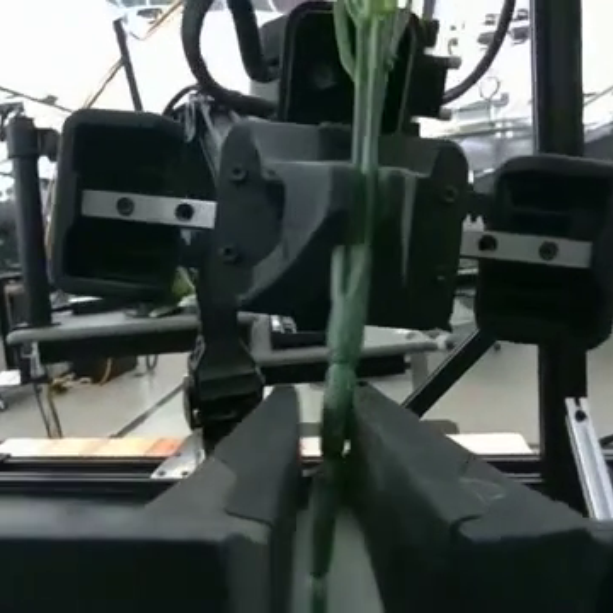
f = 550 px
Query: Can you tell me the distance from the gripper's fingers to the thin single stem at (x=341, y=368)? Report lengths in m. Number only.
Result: 0.012
